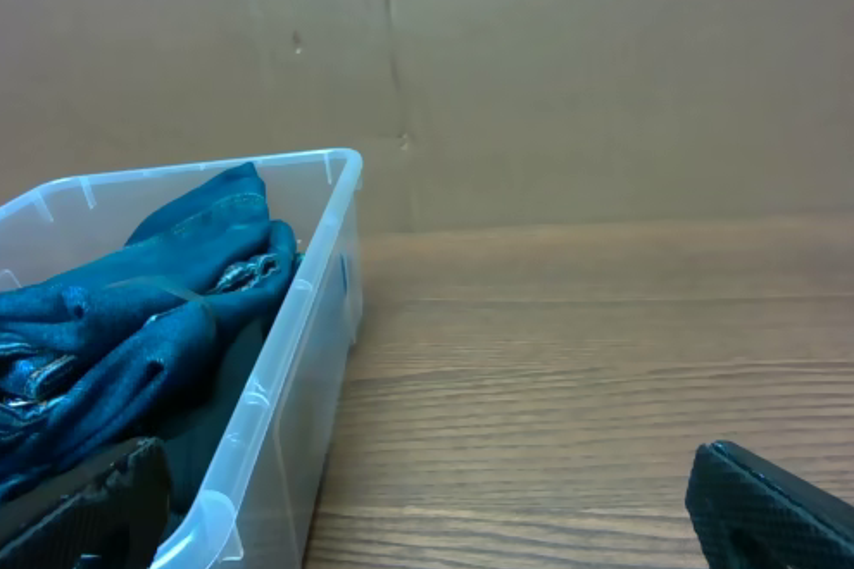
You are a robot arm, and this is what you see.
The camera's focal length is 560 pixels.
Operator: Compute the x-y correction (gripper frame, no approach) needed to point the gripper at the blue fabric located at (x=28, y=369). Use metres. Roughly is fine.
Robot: 0.16 metres left, then 0.06 metres down
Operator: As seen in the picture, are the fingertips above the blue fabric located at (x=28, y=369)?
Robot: No
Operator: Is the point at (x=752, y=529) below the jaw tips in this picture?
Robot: Yes
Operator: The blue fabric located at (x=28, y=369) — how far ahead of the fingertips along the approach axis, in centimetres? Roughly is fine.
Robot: Around 11 centimetres
